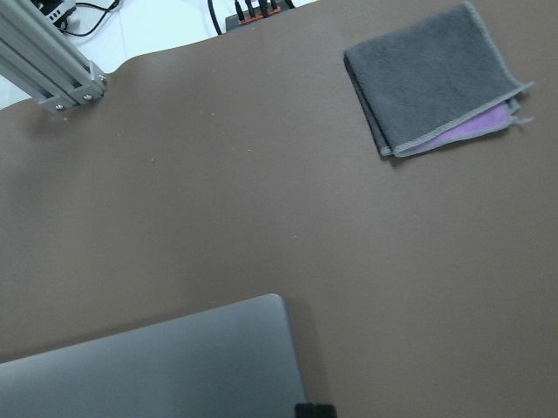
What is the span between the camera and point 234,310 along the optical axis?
339 mm

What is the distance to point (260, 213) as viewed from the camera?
36.8 centimetres

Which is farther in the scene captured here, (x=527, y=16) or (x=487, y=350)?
(x=527, y=16)

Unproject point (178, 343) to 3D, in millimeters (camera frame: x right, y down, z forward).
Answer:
(-86, 115, 340)

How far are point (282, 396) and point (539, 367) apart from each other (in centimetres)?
19.2

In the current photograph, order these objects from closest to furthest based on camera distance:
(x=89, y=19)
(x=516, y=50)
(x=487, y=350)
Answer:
1. (x=487, y=350)
2. (x=516, y=50)
3. (x=89, y=19)

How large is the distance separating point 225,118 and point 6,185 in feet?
0.807

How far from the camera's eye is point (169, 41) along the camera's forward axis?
1.878 feet

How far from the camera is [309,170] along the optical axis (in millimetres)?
372

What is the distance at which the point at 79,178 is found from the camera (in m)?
0.413

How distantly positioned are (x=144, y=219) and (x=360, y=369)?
23.6 cm

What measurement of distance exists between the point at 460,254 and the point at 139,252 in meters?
0.283

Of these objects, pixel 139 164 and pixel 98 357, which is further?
pixel 139 164

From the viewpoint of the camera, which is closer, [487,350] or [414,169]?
[487,350]

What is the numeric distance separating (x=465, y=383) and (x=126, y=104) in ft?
1.329

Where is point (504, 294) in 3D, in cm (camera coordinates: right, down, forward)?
(17.5, 6.8, 31.4)

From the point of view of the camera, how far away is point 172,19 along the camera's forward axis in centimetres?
58.3

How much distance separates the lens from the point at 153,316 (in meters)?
0.359

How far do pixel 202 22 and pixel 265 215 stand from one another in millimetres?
352

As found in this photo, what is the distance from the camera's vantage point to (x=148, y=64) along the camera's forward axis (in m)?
0.432

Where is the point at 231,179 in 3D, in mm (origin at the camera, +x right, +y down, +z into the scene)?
(-46, -27, 383)

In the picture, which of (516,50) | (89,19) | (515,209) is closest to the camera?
(515,209)

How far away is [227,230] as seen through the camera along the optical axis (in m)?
0.370
